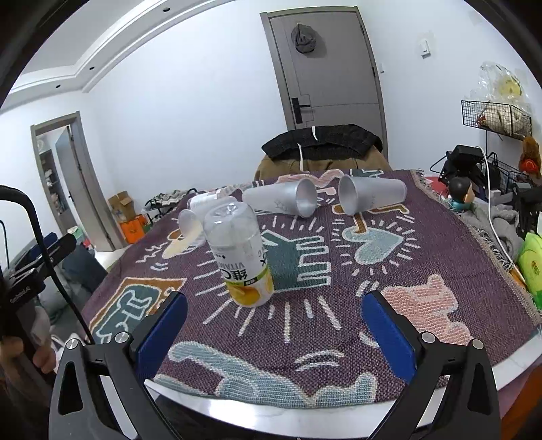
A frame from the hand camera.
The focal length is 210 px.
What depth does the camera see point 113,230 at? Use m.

Maybe 2.26 metres.

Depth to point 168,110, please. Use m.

Depth: 1.63 metres.

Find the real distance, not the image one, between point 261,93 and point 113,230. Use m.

Straight line: 2.53 metres.

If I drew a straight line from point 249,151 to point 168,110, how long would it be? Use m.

About 0.97 metres, straight-line.

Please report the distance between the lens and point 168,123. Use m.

I'd estimate 1.70 metres.

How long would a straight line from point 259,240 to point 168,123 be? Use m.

2.12 metres or so.

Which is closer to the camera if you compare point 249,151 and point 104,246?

Point 249,151 is in front.

